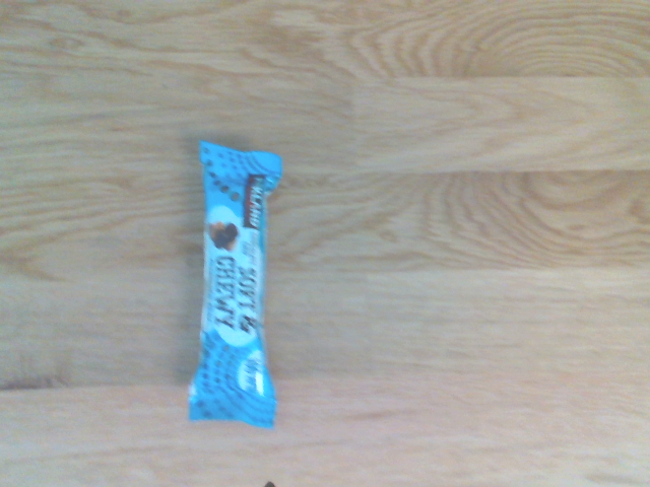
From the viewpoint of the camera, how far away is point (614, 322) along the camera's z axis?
12.66 inches

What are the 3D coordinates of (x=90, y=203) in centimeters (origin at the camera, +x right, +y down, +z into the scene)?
(-11.7, -1.7, 30.9)

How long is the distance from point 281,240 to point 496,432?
5.70 inches

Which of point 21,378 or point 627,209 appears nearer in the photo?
point 21,378

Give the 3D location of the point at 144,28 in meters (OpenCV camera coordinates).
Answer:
(-0.094, -0.108, 0.321)

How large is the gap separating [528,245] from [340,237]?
9.8cm

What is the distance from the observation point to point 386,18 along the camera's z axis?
1.086 ft

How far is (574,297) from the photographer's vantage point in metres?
0.321

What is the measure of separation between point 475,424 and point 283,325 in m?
0.109

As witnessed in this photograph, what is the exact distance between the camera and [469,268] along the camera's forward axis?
31.9cm

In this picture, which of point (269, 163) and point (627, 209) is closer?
point (269, 163)

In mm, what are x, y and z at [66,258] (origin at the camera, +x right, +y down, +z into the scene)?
(-128, 10, 305)

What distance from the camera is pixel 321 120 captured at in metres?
0.322

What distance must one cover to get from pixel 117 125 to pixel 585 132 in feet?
0.803

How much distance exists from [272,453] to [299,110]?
174 mm

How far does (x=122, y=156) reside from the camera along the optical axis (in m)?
0.312

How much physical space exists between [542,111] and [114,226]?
23.1 centimetres

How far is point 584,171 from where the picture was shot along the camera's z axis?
32.9cm

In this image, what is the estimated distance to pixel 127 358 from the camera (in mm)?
302

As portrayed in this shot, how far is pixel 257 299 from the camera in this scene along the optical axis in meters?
0.294
